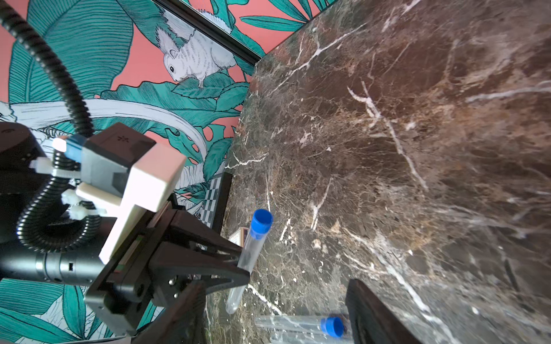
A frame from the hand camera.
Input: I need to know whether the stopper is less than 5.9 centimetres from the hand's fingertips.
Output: No
